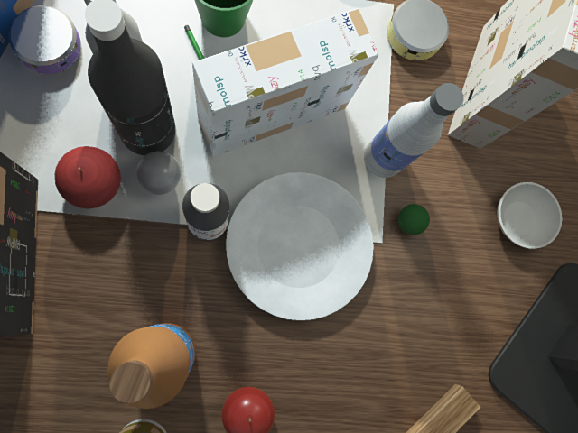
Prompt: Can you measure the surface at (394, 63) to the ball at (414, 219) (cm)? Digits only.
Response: 24.5

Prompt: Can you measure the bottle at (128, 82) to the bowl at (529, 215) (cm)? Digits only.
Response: 58.5

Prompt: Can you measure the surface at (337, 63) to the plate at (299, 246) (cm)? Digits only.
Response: 25.4

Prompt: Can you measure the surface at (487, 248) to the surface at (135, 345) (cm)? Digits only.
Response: 51.7

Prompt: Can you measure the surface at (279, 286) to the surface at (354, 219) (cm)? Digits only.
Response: 13.6

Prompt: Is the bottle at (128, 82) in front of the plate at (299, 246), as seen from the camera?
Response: yes

